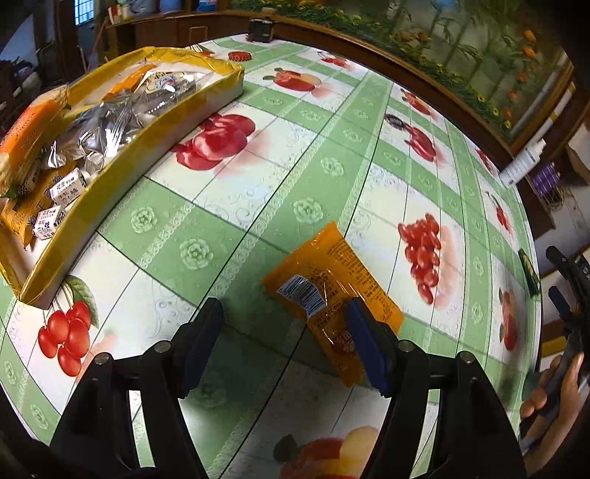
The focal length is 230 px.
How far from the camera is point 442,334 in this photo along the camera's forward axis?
0.467 feet

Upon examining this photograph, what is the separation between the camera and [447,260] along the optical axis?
0.177 metres

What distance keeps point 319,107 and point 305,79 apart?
9.4 centimetres

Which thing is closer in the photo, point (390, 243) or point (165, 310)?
point (165, 310)

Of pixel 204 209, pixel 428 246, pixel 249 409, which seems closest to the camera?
pixel 249 409

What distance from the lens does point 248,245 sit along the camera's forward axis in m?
0.145

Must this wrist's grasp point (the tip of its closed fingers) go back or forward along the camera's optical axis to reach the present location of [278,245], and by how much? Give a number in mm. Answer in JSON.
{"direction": "forward", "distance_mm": 19}

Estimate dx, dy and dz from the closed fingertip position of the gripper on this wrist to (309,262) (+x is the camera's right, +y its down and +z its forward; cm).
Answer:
(1.6, -2.2, 0.6)

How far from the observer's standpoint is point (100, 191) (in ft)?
0.369

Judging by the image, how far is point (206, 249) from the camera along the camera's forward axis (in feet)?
0.453

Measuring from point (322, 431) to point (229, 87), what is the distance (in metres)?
0.297

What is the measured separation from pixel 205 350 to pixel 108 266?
0.094 metres

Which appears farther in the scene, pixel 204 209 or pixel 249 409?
pixel 204 209

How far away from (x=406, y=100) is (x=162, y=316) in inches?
20.23

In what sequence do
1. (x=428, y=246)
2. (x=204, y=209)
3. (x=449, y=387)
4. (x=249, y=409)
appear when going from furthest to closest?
(x=428, y=246), (x=204, y=209), (x=249, y=409), (x=449, y=387)

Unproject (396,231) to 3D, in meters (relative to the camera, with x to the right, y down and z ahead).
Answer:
(0.096, -0.009, 0.176)

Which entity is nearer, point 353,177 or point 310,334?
point 310,334

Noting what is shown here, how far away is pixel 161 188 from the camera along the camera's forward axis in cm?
15.1

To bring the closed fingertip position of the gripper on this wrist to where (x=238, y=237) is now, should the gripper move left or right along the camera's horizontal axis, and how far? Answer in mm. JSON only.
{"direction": "left", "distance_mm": 29}

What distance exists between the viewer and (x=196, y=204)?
0.151 meters

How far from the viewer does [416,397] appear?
0.047m

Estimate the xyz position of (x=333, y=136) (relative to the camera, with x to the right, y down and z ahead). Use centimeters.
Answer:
(5.3, -11.0, 21.7)

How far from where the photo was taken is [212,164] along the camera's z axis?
17.0 cm

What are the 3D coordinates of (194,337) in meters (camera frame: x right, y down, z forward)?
(-0.035, 0.038, 0.080)

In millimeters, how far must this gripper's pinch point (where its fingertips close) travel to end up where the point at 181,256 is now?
69

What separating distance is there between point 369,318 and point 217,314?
2.90 inches

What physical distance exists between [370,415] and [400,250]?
128mm
